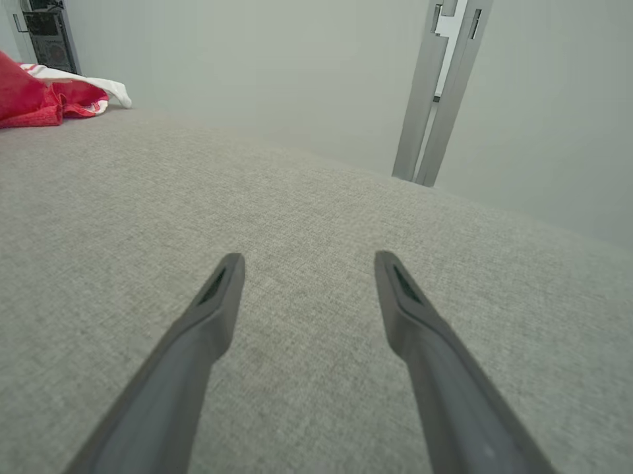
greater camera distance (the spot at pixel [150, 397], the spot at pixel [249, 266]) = The spot at pixel [249, 266].
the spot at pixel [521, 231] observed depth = 210 mm.
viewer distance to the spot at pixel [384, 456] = 91 mm.
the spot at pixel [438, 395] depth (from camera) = 67 mm.
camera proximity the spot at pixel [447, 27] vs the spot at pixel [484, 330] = The spot at pixel [484, 330].
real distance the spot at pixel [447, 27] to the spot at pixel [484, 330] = 482 mm.
